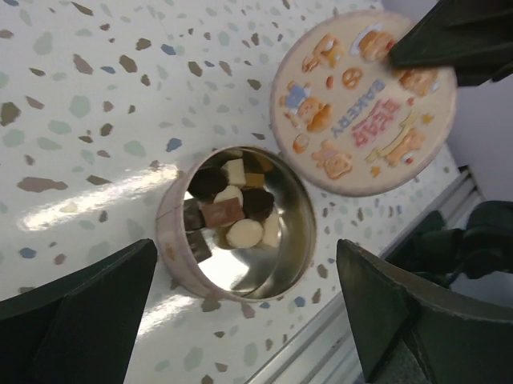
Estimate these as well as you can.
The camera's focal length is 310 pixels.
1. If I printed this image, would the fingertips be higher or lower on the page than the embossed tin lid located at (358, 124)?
lower
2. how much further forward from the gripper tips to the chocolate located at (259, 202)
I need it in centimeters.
11.8
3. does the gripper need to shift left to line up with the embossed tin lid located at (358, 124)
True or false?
false
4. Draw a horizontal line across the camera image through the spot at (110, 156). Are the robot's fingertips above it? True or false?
false
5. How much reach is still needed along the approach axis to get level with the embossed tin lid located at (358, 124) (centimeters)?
9.9
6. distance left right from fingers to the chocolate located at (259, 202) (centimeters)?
0.7 right
